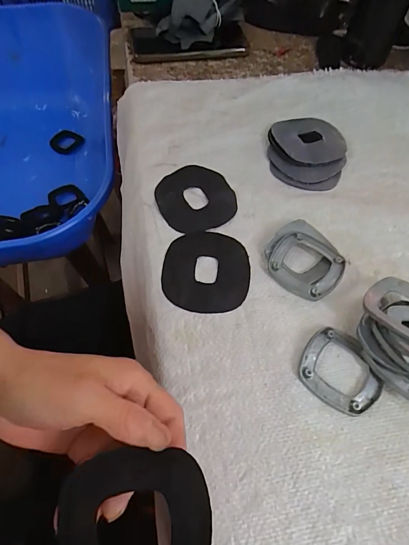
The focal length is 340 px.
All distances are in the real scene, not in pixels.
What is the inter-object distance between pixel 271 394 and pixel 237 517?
0.082m

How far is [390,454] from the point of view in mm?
241

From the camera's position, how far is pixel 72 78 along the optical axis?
785mm

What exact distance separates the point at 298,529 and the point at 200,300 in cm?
17.1

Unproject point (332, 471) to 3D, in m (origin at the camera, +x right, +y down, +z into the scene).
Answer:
(0.088, 0.137, 0.236)

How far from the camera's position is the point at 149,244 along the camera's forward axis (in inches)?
12.80

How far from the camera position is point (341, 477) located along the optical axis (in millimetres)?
234

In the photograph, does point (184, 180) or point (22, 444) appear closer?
point (22, 444)

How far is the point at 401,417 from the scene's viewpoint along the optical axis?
0.831 feet

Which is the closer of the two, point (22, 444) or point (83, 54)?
point (22, 444)

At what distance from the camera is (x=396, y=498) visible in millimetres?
228

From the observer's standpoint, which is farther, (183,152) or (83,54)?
(83,54)

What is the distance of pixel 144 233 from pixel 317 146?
0.220 metres

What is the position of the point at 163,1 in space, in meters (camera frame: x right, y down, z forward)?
(-0.065, -0.430, 0.544)

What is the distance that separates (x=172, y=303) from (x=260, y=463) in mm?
137

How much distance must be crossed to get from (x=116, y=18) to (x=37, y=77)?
0.947 meters

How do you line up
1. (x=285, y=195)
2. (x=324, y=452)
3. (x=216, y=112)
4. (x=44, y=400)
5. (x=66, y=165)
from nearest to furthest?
(x=44, y=400) < (x=324, y=452) < (x=285, y=195) < (x=216, y=112) < (x=66, y=165)

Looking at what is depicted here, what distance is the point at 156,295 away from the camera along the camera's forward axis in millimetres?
297

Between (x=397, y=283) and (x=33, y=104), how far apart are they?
847mm

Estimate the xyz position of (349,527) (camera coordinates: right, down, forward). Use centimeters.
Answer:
(9.4, 16.4, 22.0)

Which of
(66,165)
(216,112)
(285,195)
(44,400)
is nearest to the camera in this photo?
(44,400)

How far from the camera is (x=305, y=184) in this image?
0.367m

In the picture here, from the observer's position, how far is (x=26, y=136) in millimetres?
766
